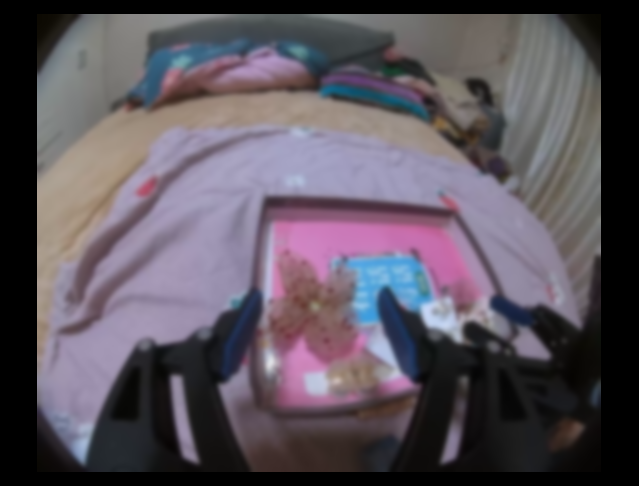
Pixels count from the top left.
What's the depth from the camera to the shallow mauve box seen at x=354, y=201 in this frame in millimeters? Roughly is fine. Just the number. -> 278
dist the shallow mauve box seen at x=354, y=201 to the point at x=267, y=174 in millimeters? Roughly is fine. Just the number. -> 149
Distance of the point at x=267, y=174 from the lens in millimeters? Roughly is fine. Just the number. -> 330
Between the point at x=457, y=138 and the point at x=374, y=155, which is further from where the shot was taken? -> point at x=457, y=138
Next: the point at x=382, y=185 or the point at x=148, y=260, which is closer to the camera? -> point at x=148, y=260
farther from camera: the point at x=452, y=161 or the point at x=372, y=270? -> point at x=452, y=161
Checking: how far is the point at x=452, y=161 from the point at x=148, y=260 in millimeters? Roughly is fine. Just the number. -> 786
